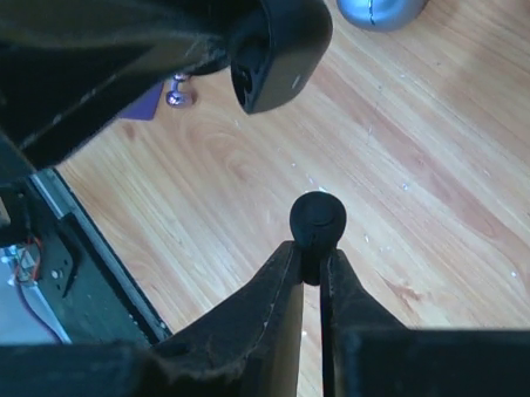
### Exercise: find the lateral displacement from the fingertips to the small black earbud near (318, 221). I need it in mm.
right: 2

### In the left-right direction, how far is the case near (280, 45) from the fingers in mm?
left: 10

